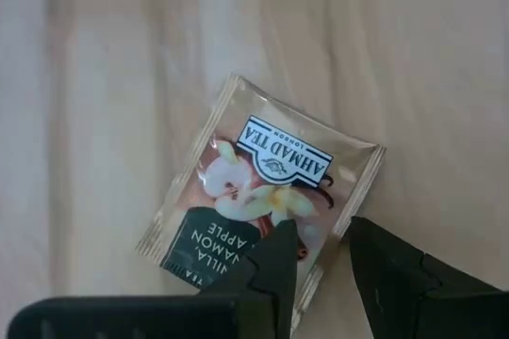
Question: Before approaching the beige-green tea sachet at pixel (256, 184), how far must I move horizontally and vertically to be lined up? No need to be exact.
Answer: Left: 2 cm; up: 2 cm.

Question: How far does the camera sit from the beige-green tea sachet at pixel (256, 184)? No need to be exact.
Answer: 11 cm.

